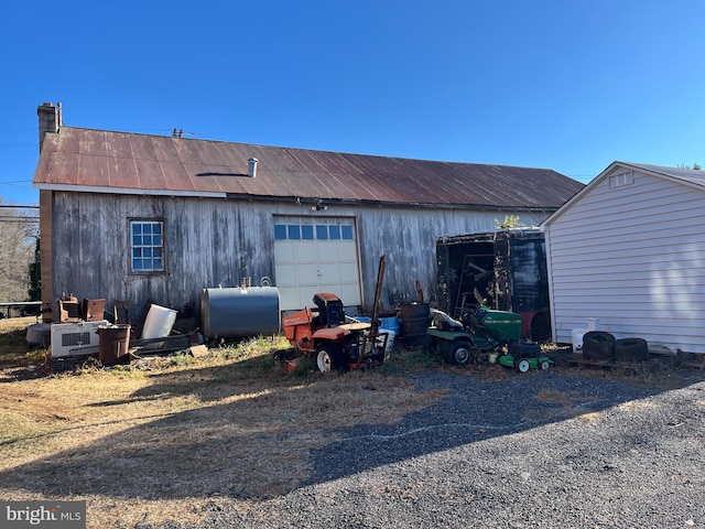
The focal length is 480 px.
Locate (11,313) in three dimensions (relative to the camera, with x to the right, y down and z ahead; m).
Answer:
(-17.35, 2.49, 24.55)

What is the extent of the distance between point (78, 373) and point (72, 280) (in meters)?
2.81

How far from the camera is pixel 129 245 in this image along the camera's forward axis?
1101 centimetres

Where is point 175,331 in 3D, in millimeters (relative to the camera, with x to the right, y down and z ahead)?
(-4012, 1512, 10945)

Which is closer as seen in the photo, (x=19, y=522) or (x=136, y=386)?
(x=19, y=522)

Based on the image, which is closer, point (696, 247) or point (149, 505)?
point (149, 505)

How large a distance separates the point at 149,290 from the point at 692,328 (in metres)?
10.6

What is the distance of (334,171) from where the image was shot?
51.4 ft

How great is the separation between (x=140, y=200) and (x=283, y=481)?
9.24 m

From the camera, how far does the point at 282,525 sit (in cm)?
304

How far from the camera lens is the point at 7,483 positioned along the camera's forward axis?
3.71 m

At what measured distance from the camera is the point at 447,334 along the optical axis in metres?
8.14

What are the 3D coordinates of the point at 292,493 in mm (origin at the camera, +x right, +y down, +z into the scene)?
(-435, 1655, 3492)

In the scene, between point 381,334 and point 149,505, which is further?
point 381,334

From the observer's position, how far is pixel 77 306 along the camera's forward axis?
9.80 metres

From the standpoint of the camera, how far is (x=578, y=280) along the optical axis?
9469 mm

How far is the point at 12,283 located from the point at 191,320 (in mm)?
28178

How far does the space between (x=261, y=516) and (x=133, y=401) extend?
413cm

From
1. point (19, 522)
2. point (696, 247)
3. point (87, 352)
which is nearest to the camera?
point (19, 522)

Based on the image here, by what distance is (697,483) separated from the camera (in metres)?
3.49

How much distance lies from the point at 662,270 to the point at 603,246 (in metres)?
1.18

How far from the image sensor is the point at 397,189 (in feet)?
50.0

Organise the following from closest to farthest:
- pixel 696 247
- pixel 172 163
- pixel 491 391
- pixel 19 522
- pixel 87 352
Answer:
pixel 19 522
pixel 491 391
pixel 696 247
pixel 87 352
pixel 172 163
